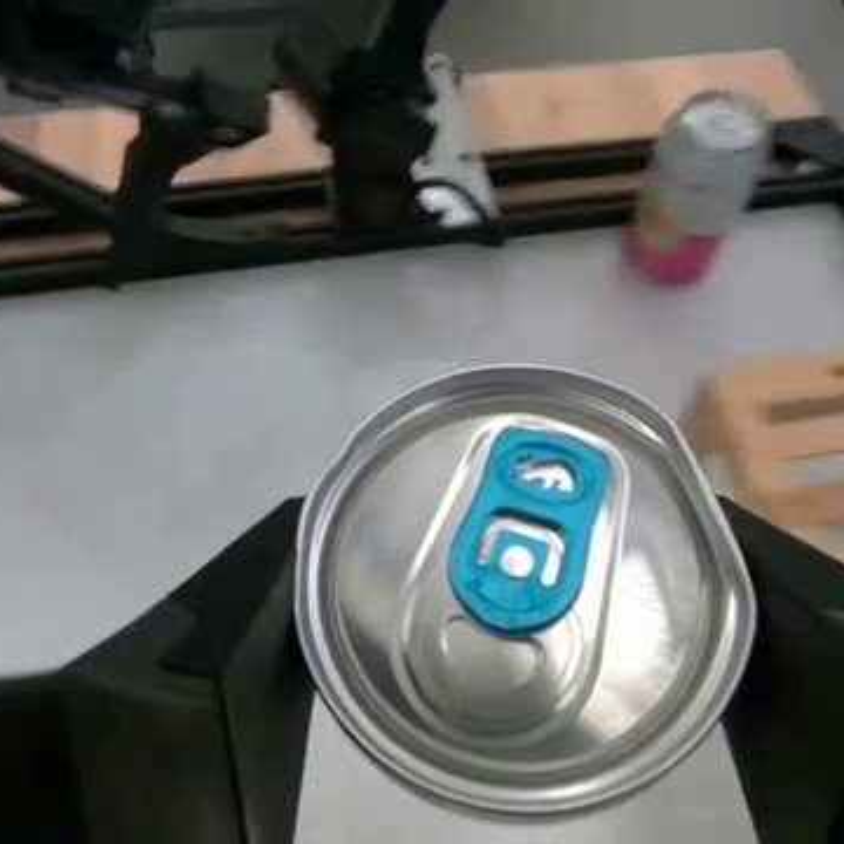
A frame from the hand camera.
Operator: Planning a pinch grasp on the can seen at (523, 608): how wide is it? Measure in meters.
Robot: I'd say 0.050 meters.
